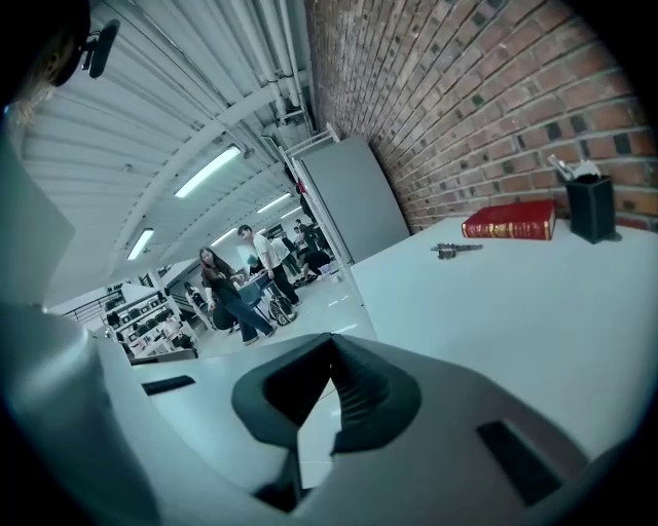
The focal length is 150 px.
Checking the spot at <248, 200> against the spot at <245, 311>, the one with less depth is the spot at <245, 311>.
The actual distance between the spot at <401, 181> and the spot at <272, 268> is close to 2.28 m.
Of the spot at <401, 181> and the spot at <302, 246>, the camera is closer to the spot at <401, 181>.
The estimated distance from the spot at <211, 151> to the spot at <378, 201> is 2.58 m.
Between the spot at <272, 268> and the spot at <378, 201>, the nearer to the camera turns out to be the spot at <378, 201>.
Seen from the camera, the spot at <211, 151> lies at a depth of 1.73 m.
